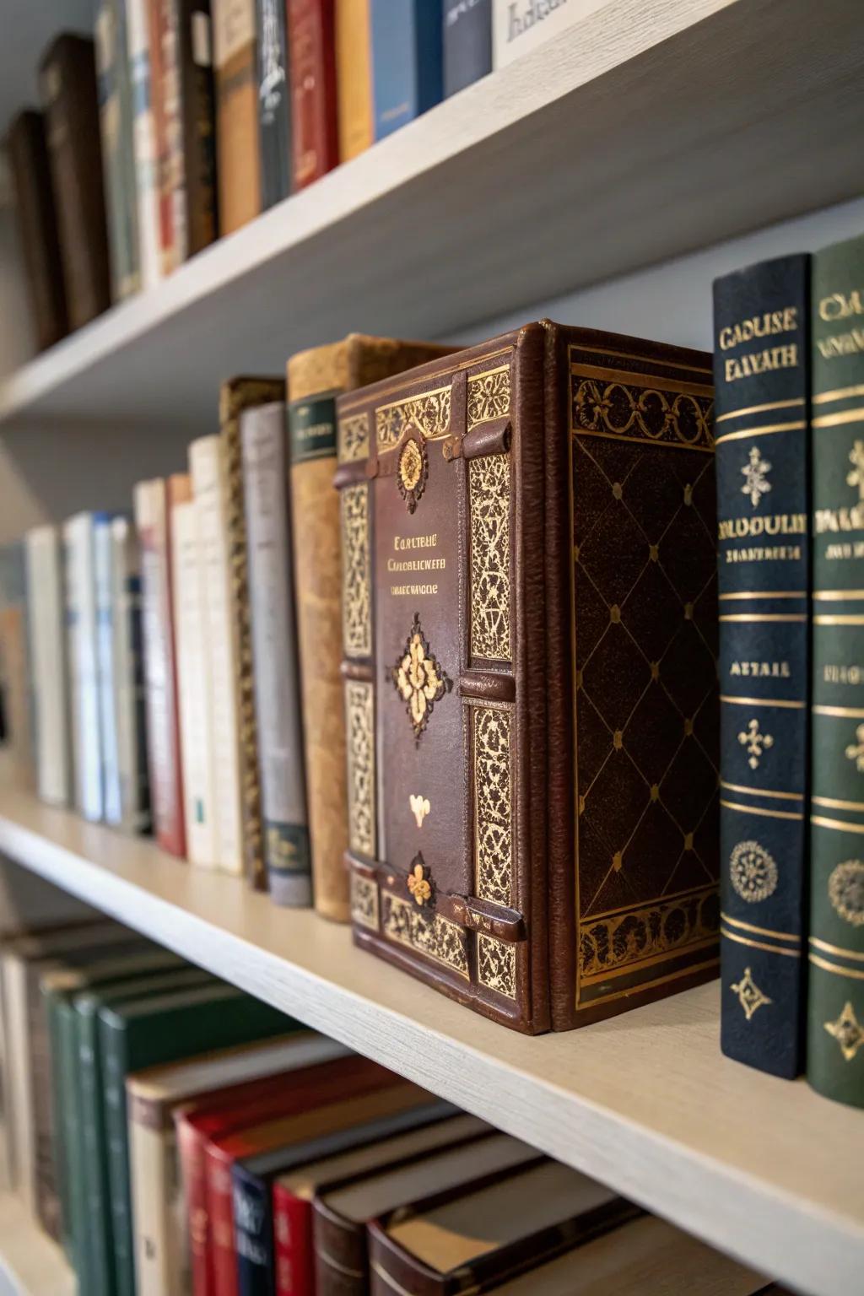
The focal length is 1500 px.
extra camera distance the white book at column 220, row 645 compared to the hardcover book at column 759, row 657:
27 centimetres
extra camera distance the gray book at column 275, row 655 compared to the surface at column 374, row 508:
9 centimetres
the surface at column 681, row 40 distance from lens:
45 centimetres
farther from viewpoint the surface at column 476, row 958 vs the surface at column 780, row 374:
the surface at column 476, row 958
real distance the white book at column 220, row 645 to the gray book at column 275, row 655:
7 centimetres
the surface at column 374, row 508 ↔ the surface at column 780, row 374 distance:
18 centimetres
